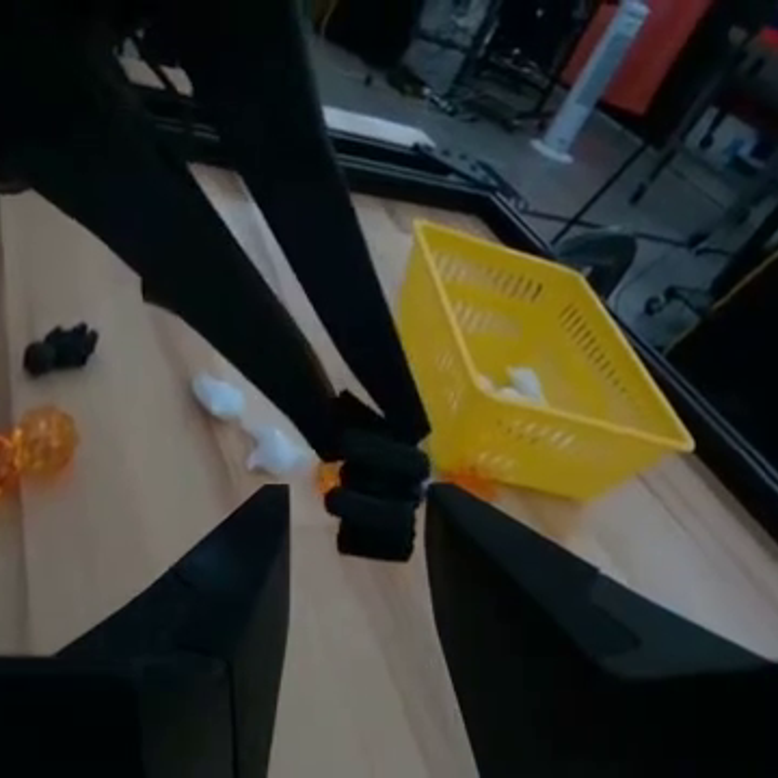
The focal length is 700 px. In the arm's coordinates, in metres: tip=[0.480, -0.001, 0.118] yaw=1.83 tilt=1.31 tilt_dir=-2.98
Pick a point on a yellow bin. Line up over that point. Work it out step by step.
Yellow bin: at (504, 312)
Spot straight below the gripper: (357, 510)
Offset right in the image: about 0.159 m
Offset up in the image: about 0.294 m
Image right, in the arm's axes = (cos(yaw), sin(yaw)) = (cos(1.83), sin(1.83)) = (-0.256, 0.967)
Image up, in the arm's axes = (-sin(yaw), cos(yaw)) = (-0.967, -0.256)
Move = offset right * image right + offset up * image up = 0.159 * (-0.256, 0.967) + 0.294 * (-0.967, -0.256) = (-0.325, 0.078) m
Target = tip + move = (0.480, -0.001) + (-0.325, 0.078) = (0.155, 0.077) m
Length of the move = sqrt((-0.325)^2 + 0.078^2) = 0.334 m
Lined up already (within 0.02 m)? 0.334 >= 0.02, so no
